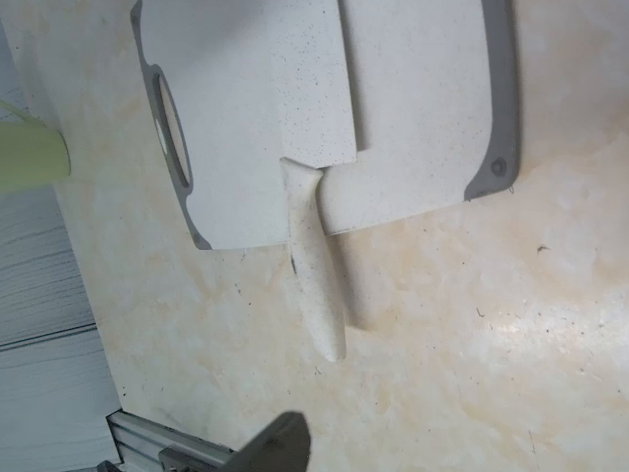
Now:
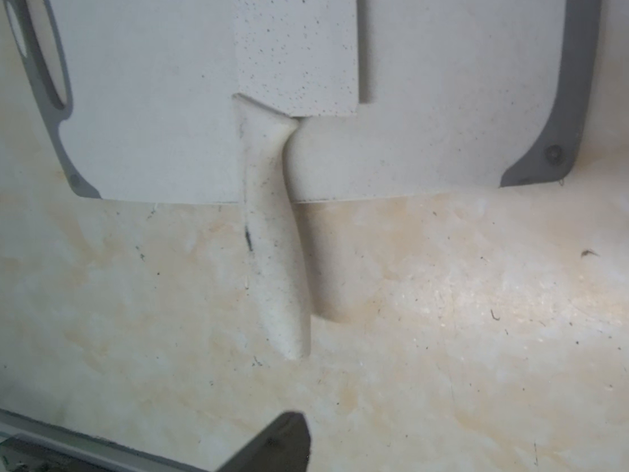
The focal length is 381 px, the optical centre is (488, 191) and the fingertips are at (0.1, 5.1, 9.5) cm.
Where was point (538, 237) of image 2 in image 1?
[501, 240]
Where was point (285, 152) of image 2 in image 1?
[317, 196]
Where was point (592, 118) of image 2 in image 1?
[526, 134]
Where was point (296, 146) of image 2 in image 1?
[325, 191]
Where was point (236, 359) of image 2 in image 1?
[303, 370]
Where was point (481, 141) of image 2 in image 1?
[445, 165]
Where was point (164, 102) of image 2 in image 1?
[243, 171]
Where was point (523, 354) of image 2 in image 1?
[507, 345]
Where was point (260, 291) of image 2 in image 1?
[304, 305]
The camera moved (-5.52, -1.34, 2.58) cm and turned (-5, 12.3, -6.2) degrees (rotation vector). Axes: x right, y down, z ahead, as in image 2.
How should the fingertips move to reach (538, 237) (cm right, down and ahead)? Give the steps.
In image 1: (501, 240)
Lens distortion: small
Corrected for the turn = (501, 240) rotated by (5, -12.3, 6.2) degrees = (415, 204)
Shift in x = 415 - 538 = -123 px
Pixels from centre = 415 - 488 = -73 px
Depth = (focal length * move right - pixels from centre * move ahead) / shift = (381 * (-5.52) - (-73) * 2.58) / (-123) = (-2103.12 - (-188.34)) / (-123) = -1914.78 / (-123) = 15.6 cm
Right of the camera = (x - centre x) * depth / focal length = (538 - 488) * 15.6 / 381 = 2.0 cm
Down from the camera = (y - centre y) * depth / focal length = (237 - 191) * 15.6 / 381 = 1.9 cm
From the fingertips = (right, down, depth) - fingertips = (2.0, 1.9, 15.6) - (0.1, 5.1, 9.5) = (1.9, -3.2, 6.1) cm
Would the fingertips close on that exact spot? no
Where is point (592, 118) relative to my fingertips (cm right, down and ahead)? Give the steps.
In image 1: (526, 134)
Lens distortion: small
Corrected for the turn = (526, 134) rotated by (5, -12.3, 6.2) degrees = (452, 99)
Shift in x = 452 - 592 = -140 px
Pixels from centre = 452 - 488 = -36 px
Depth = (focal length * move right - pixels from centre * move ahead) / shift = (381 * (-5.52) - (-36) * 2.58) / (-140) = (-2103.12 - (-92.88)) / (-140) = -2010.24 / (-140) = 14.4 cm
Right of the camera ≈ 4.0 cm
Down from the camera ≈ -2.6 cm
From the fingertips = (right, down, depth) - fingertips = (4.0, -2.6, 14.4) - (0.1, 5.1, 9.5) = (3.9, -7.7, 4.9) cm
Would the fingertips close on that exact spot? no
